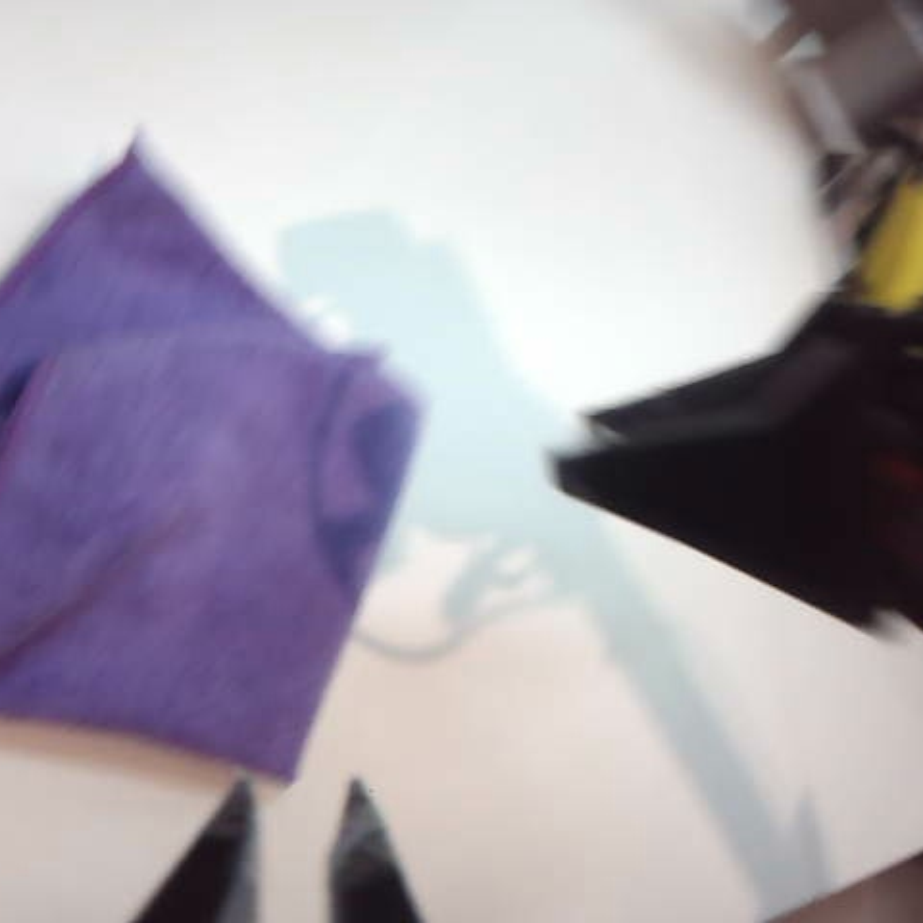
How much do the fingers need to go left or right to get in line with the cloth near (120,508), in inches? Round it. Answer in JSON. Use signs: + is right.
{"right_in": -3}
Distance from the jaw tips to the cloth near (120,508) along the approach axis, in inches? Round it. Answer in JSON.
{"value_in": 6}
